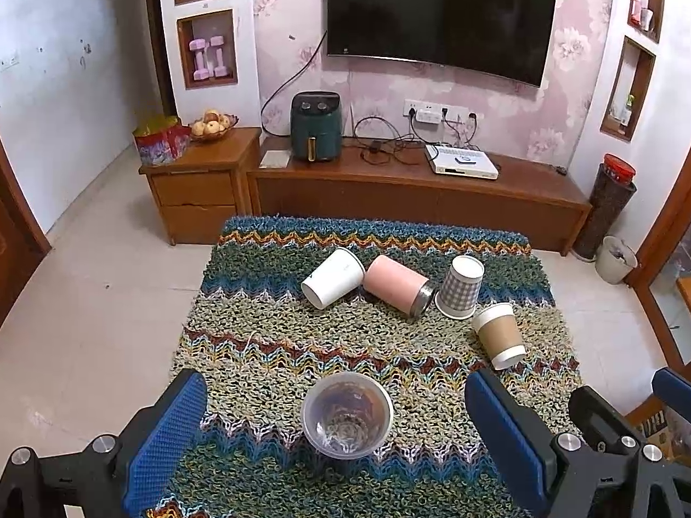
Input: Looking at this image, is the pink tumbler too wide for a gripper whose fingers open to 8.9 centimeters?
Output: No.
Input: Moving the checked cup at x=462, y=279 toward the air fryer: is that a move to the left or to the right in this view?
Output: Left.
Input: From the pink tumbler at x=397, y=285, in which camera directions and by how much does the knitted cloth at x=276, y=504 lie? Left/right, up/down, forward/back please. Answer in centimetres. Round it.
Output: Left by 17 centimeters, down by 26 centimeters, back by 17 centimeters.
